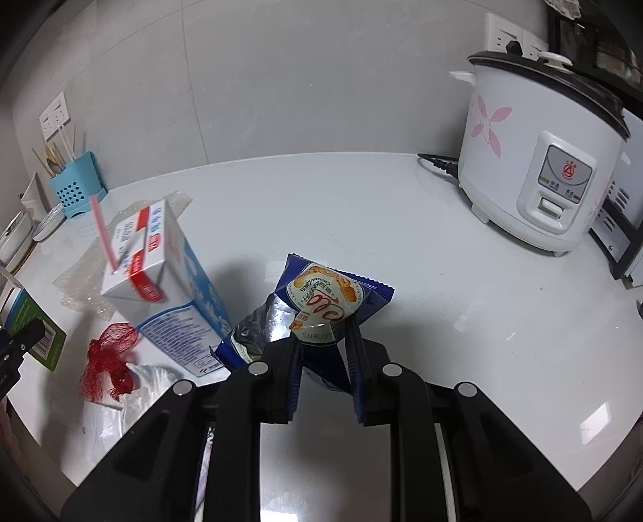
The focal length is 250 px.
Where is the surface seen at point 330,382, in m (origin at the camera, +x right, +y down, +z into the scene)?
(0.001, 0.052, 0.098)

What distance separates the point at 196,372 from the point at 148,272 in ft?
0.32

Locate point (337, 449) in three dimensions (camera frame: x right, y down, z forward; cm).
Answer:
(0.6, 11.6, 12.1)

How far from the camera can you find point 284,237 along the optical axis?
259 millimetres

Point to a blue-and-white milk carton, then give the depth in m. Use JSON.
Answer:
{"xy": [160, 281], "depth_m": 0.093}

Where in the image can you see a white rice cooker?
(539, 161)

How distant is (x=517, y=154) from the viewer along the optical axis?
176mm

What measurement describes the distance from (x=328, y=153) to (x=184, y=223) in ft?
0.89

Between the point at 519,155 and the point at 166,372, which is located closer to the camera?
the point at 166,372

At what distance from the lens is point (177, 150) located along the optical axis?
38.7 centimetres

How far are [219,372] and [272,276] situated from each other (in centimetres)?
9.8

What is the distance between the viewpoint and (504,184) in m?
0.21

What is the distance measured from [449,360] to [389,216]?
17.6 centimetres

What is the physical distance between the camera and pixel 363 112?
0.36m

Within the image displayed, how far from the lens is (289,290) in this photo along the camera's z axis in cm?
11.8

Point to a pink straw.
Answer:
(102, 229)

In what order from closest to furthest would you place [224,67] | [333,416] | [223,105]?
[333,416] → [224,67] → [223,105]

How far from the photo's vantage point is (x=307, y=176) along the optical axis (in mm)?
356

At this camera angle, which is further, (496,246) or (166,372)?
(496,246)

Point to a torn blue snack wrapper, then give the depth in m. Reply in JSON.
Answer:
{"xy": [321, 296], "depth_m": 0.108}

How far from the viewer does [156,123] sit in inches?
13.28
